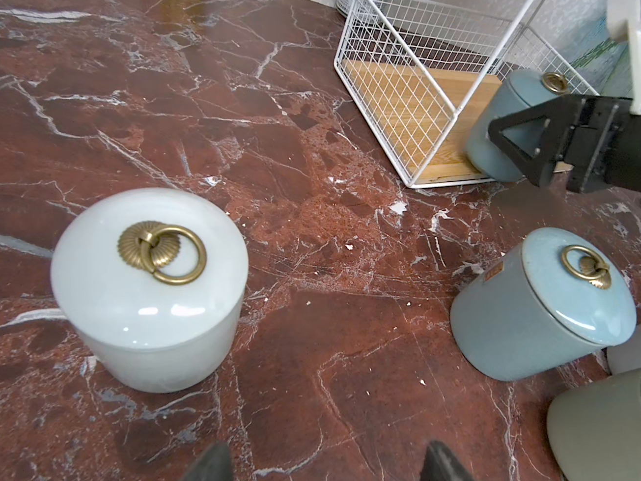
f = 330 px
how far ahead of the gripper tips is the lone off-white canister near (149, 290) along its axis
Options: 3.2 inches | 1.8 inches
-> 1.8 inches
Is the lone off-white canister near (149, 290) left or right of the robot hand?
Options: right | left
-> left
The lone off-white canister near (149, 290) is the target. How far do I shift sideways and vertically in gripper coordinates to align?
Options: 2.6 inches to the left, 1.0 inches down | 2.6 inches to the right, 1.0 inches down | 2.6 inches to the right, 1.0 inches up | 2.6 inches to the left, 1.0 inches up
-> 2.6 inches to the left, 1.0 inches up
